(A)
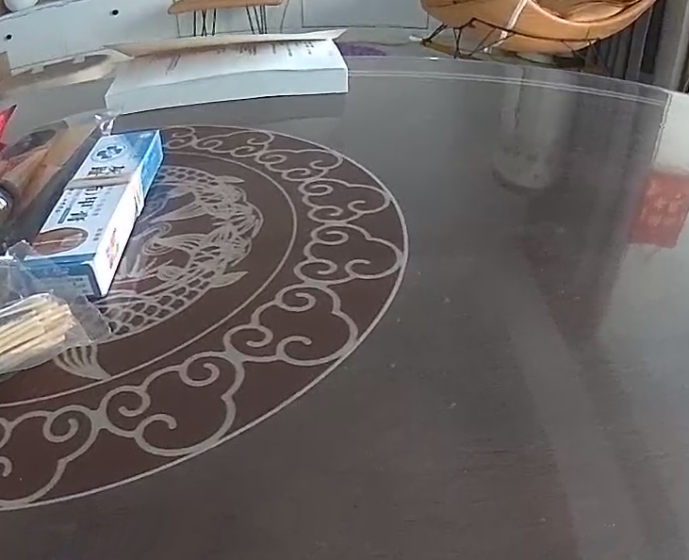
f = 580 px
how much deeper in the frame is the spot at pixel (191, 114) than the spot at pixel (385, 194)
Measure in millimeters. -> 122 millimetres
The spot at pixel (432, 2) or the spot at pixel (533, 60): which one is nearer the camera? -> The spot at pixel (432, 2)
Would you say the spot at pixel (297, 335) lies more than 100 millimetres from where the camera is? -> Yes
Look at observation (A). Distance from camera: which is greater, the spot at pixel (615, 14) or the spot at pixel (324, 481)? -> The spot at pixel (615, 14)
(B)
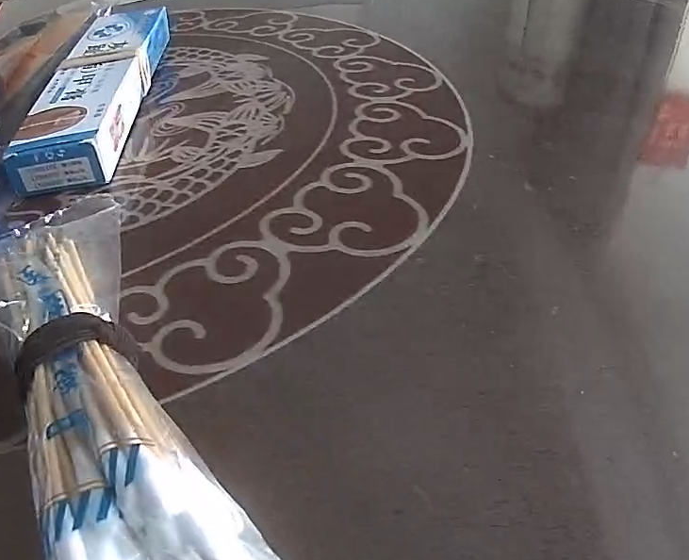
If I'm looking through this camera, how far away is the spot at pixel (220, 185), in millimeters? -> 204 millimetres
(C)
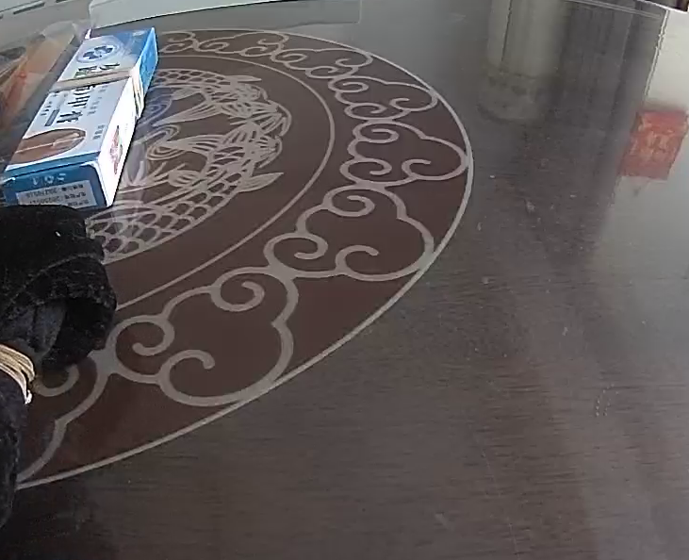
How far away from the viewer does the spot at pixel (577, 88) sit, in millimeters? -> 301 millimetres
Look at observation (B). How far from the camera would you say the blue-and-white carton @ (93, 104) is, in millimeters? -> 209 millimetres
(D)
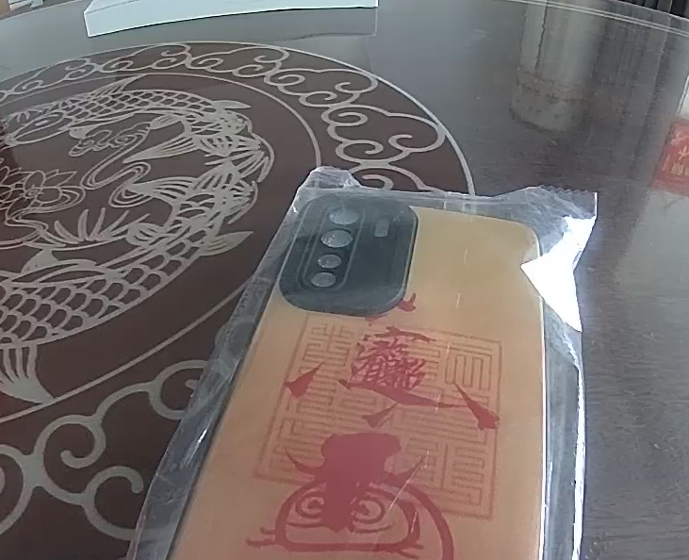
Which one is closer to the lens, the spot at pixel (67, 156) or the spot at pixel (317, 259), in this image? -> The spot at pixel (317, 259)
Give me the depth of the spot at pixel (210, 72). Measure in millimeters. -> 295 millimetres
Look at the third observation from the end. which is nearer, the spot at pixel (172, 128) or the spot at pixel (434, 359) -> The spot at pixel (434, 359)
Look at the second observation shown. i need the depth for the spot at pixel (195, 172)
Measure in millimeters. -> 211 millimetres
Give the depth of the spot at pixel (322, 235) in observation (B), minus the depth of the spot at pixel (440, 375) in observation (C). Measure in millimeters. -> 36 millimetres
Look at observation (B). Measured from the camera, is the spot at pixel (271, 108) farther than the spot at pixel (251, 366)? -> Yes
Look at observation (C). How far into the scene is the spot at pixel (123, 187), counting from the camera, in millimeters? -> 214 millimetres
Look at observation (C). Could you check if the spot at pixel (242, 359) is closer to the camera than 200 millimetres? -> Yes
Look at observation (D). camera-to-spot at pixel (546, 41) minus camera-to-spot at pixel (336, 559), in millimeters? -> 259 millimetres
